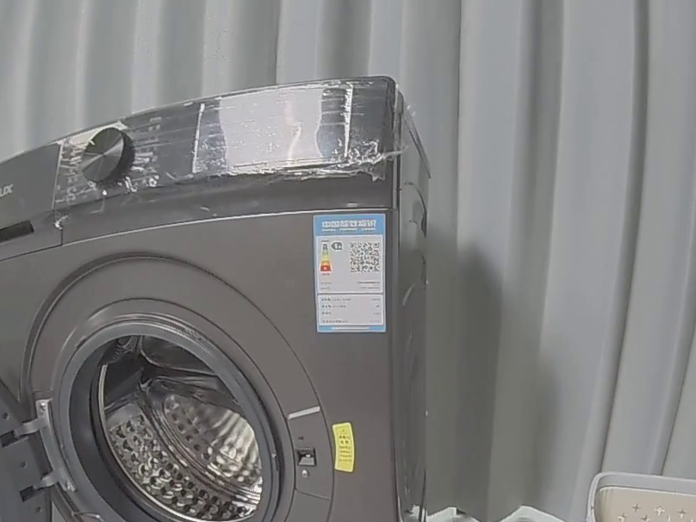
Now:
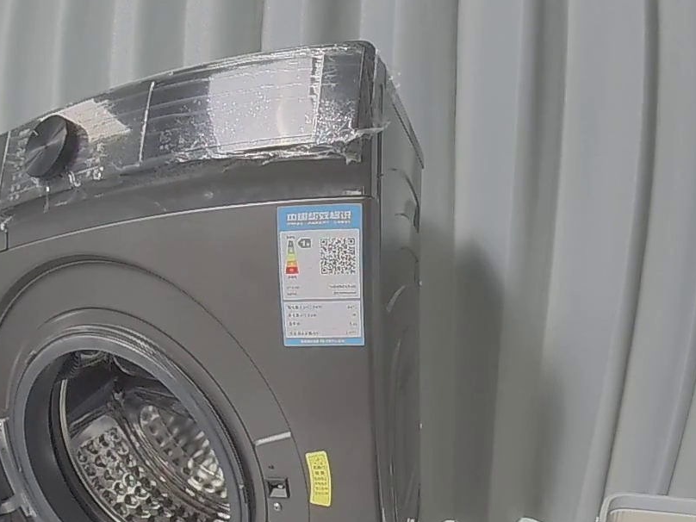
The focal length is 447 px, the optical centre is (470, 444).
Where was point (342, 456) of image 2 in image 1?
[364, 426]
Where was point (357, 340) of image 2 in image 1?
[380, 328]
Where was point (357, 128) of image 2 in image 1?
[382, 152]
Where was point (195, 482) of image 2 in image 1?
[214, 467]
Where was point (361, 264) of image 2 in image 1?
[384, 264]
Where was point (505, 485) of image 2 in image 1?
[504, 471]
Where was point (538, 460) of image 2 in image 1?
[535, 449]
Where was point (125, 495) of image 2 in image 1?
[150, 477]
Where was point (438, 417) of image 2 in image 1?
[441, 407]
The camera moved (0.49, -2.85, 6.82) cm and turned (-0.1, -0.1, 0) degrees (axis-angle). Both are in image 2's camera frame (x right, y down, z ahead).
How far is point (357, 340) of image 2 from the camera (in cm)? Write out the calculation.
Match in image 1: (380, 328)
Lens distortion: small
Corrected for the turn = (380, 328) rotated by (0.1, 0.1, 0) degrees = (381, 327)
Shift in x = 381 − 357 = 24 px
Pixels from centre = 381 − 470 = -89 px
Depth = (focal length × move right − pixels from centre × move ahead) ÷ shift = (447 × 0.49 − (-89) × 6.82) ÷ 24 = (219.03 − (-606.98)) ÷ 24 = 826.01 ÷ 24 = 34.4 cm
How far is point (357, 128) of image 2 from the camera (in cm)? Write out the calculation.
Match in image 1: (382, 152)
Lens distortion: too large to triangulate
Estimated depth ≈ 27.5 cm
